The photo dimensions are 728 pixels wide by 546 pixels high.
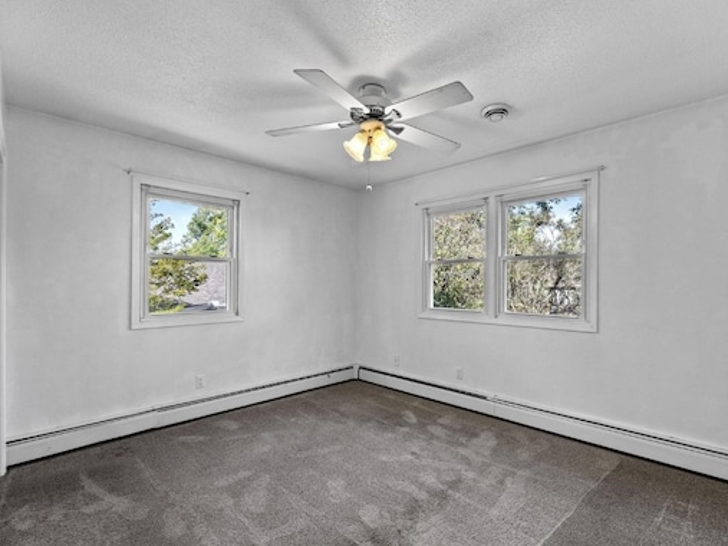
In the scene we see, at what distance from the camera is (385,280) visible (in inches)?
196

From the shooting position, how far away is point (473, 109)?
2908mm

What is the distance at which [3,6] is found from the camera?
2044mm

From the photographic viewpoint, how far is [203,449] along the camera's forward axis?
3.26m

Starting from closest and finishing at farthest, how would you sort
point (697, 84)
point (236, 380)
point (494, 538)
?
point (494, 538)
point (697, 84)
point (236, 380)

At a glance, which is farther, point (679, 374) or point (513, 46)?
point (679, 374)

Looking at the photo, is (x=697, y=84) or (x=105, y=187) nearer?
(x=697, y=84)

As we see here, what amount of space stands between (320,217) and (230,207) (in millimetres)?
1077

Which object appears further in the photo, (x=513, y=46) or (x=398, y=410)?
(x=398, y=410)

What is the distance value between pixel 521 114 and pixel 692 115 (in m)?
1.14

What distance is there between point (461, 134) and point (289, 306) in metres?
2.64

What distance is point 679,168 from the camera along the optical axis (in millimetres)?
2722

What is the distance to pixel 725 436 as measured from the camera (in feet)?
8.14

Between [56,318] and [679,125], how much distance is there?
4.76 meters

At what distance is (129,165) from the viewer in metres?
3.68

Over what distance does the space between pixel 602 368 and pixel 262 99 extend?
3.21m

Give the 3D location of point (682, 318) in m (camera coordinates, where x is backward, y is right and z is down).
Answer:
(-2.69, 2.23, 0.32)

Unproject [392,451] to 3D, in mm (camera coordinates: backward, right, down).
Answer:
(-3097, 227, 1365)

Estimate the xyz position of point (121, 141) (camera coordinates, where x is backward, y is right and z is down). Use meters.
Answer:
(-3.64, -1.99, -1.08)

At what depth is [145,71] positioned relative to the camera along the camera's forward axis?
2.59m

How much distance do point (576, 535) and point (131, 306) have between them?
3640mm

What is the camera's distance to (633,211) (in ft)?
9.69

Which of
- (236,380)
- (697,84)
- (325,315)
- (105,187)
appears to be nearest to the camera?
(697,84)
